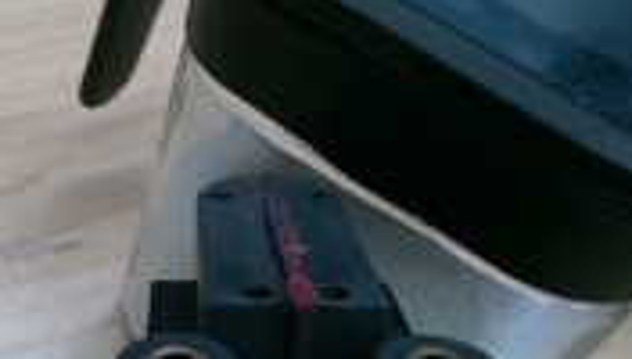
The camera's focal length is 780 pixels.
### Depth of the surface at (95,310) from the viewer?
152 mm

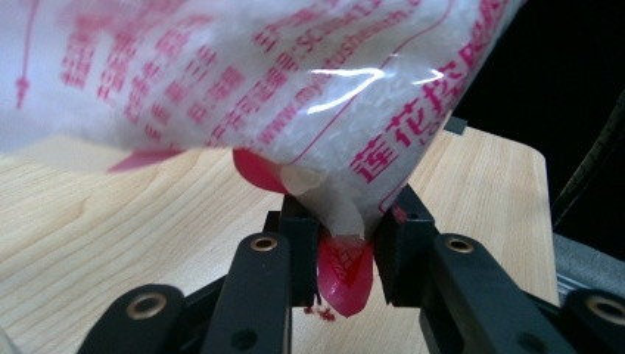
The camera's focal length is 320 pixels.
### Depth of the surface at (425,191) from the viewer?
249 mm

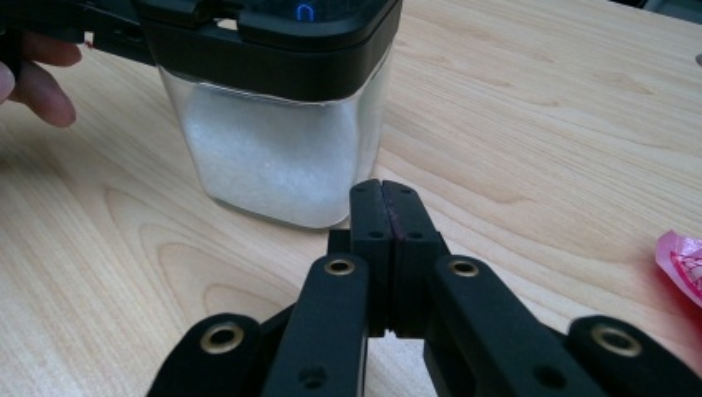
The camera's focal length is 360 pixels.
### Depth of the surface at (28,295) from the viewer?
130 mm

